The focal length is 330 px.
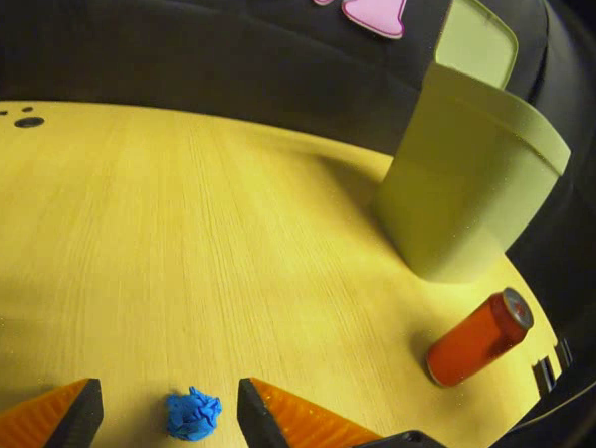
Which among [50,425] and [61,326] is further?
[61,326]

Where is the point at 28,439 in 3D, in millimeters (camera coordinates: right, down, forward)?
(-72, 78, 51)

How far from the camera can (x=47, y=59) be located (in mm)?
361

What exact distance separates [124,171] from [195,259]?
0.568ft

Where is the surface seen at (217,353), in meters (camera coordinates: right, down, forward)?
(-0.050, 0.104, 0.205)

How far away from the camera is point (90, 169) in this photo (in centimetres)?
31.7

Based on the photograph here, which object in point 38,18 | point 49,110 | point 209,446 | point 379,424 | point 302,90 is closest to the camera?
point 209,446

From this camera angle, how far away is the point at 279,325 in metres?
0.252

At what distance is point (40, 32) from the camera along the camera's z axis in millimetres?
313

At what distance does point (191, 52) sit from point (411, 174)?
41.2 cm

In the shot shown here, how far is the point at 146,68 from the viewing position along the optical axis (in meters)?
0.454

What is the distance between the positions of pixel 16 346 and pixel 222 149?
1.378 feet

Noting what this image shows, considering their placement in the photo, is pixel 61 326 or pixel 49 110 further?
pixel 49 110

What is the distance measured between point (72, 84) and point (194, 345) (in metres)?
0.547

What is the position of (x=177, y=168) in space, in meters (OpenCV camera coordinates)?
(-0.151, -0.083, 0.388)

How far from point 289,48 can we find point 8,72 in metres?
0.511

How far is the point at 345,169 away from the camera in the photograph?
0.602 meters

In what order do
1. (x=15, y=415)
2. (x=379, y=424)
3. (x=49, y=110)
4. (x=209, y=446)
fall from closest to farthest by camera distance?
(x=15, y=415)
(x=209, y=446)
(x=379, y=424)
(x=49, y=110)

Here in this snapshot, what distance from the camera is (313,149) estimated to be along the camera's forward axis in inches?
24.56

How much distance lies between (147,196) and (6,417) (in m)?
0.293

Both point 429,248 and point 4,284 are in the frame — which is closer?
point 4,284

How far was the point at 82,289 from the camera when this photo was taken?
193 millimetres

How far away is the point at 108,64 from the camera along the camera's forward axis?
0.420m
